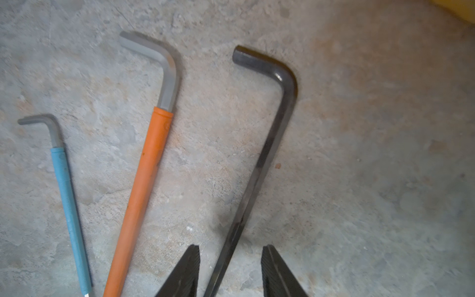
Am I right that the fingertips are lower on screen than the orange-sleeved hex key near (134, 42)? Yes.
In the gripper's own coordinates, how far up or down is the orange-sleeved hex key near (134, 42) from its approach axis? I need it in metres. Shift 0.100 metres up.
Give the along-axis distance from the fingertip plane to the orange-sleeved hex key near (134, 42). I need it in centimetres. Looks like 6.0 centimetres.
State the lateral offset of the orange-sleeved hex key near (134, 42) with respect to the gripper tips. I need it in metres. 0.062 metres left, more or less.
